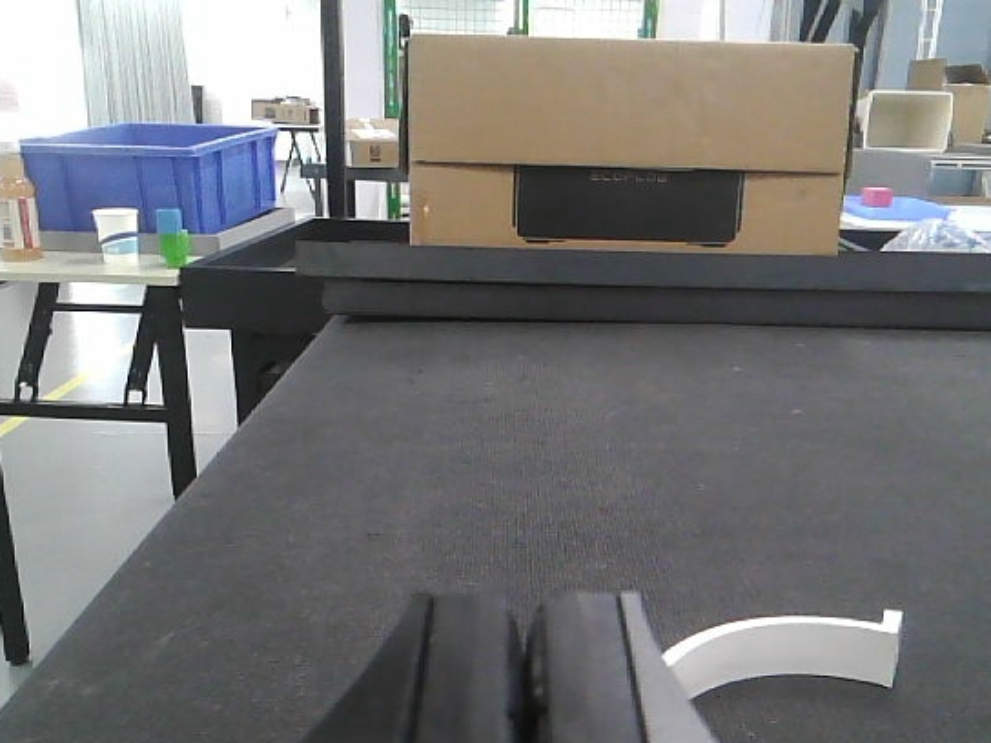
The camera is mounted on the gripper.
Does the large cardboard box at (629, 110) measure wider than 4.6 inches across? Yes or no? yes
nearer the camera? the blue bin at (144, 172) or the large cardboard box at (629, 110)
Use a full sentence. Looking at the blue bin at (144, 172) and the large cardboard box at (629, 110), the camera sits closer to the large cardboard box.
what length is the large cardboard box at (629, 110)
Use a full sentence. The longest side of the large cardboard box at (629, 110) is approximately 17.7 inches.
